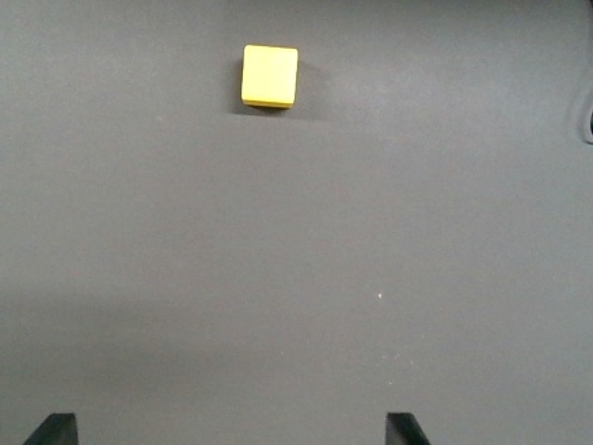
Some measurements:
Tell me the width of the block at column 269, row 67 in the real world. I need it in inches.
=> 1.9 inches.
